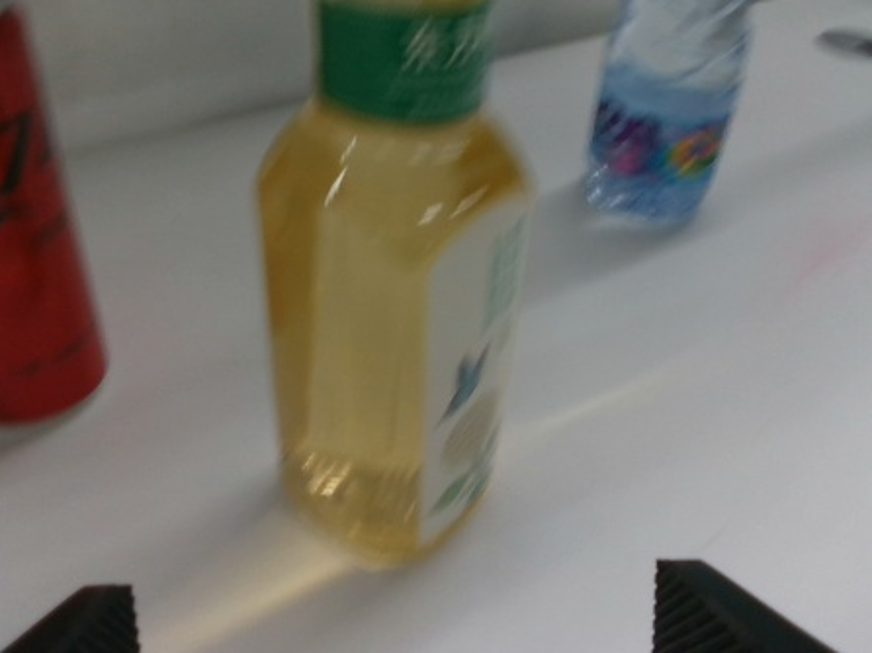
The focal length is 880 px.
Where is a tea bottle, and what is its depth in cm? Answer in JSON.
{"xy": [395, 282], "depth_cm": 19.4}
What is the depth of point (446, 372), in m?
0.218
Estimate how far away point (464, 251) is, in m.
0.195
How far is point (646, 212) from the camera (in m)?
0.410
